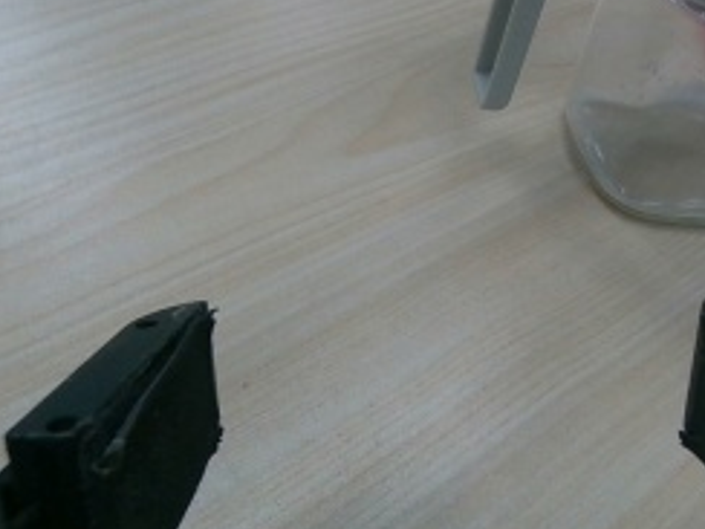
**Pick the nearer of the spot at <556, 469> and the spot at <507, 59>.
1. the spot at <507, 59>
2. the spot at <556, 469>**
2

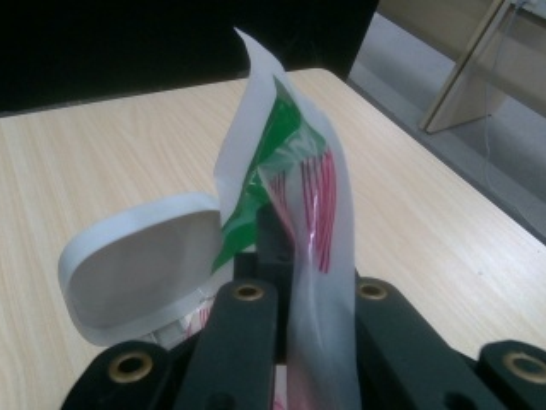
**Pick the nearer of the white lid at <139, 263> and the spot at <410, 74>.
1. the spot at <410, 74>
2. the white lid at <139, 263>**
2

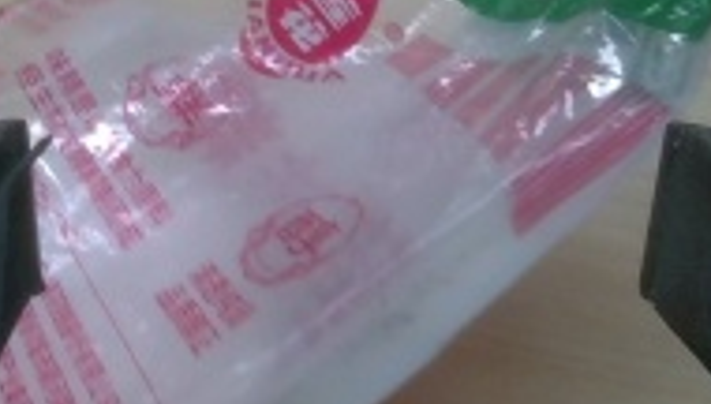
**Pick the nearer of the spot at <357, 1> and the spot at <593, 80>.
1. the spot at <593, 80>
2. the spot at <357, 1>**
1

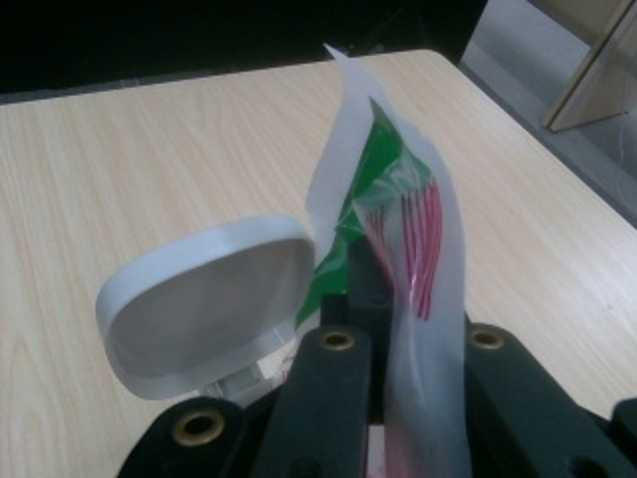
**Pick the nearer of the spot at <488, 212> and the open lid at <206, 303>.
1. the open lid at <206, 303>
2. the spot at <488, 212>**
1

